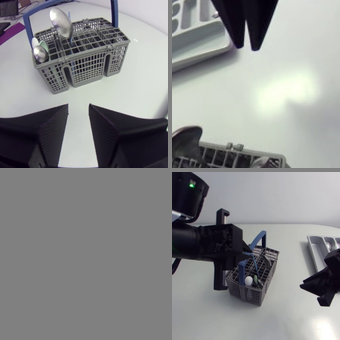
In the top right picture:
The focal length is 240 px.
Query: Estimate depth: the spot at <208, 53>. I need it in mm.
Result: Looks like 459 mm.
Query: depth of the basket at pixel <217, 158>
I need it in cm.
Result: Approximately 24.8 cm.
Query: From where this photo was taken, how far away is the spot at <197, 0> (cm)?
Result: Approximately 55.9 cm.
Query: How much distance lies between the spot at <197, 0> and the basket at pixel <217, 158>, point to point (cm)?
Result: Somewhere around 43.7 cm.
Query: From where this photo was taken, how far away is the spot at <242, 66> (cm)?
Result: It's 45.4 cm away.
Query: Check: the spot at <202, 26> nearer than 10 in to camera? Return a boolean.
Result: False
